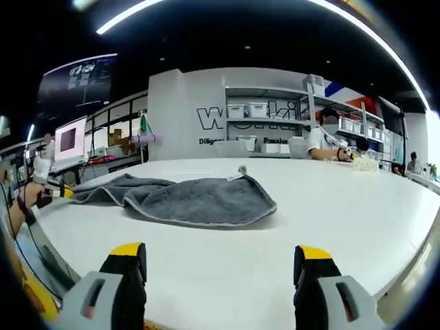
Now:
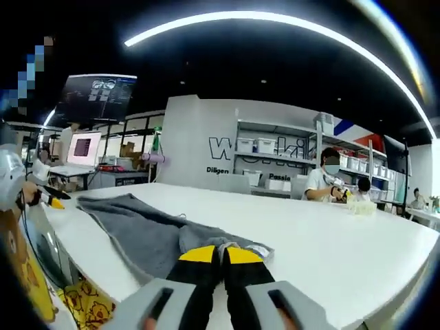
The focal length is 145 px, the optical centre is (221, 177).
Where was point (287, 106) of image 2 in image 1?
[273, 71]
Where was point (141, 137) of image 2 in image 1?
[127, 122]
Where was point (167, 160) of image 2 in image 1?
[158, 139]
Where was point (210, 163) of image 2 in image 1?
[202, 134]
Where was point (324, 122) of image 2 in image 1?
[314, 84]
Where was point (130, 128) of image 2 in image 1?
[114, 116]
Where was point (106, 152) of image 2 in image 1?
[93, 145]
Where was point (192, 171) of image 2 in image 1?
[184, 145]
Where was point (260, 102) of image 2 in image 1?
[245, 68]
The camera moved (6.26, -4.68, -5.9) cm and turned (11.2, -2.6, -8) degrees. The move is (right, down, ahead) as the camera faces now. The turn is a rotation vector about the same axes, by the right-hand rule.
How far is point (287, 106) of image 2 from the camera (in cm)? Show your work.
In image 1: (273, 71)
Lens distortion: too large to triangulate
Estimated depth ≈ 319.9 cm
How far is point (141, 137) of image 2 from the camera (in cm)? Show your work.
In image 1: (127, 122)
Lens distortion: too large to triangulate
Estimated depth ≈ 378.2 cm
